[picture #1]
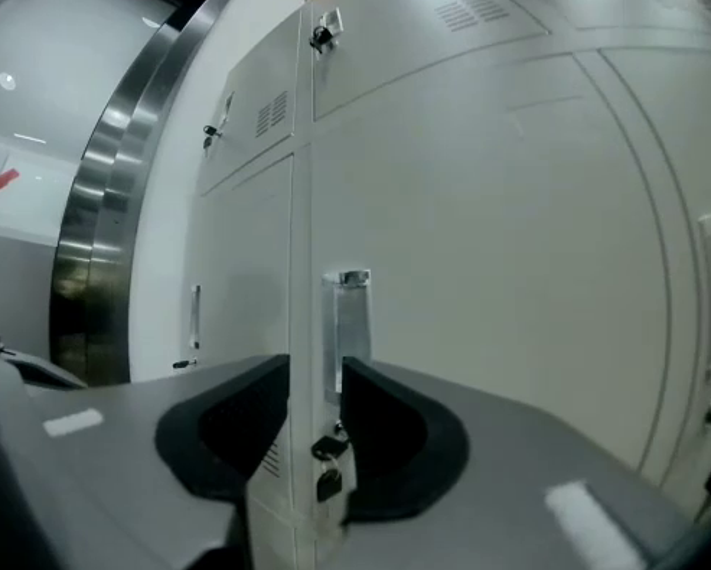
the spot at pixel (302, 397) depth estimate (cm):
19
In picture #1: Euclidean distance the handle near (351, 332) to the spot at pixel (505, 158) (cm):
17
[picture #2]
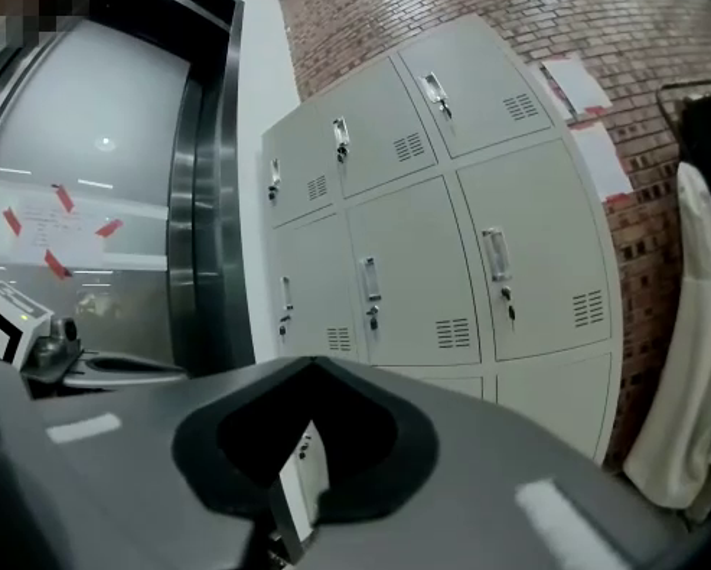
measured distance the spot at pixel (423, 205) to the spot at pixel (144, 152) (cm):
96
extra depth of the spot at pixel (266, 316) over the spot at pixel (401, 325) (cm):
18
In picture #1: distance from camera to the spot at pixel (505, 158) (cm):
12
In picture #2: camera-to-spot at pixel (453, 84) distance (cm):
40
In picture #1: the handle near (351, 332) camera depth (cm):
17
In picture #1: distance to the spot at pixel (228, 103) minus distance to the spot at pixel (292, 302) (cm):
12
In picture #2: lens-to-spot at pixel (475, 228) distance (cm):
43
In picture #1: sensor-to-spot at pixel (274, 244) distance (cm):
22
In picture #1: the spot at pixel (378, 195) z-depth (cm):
16
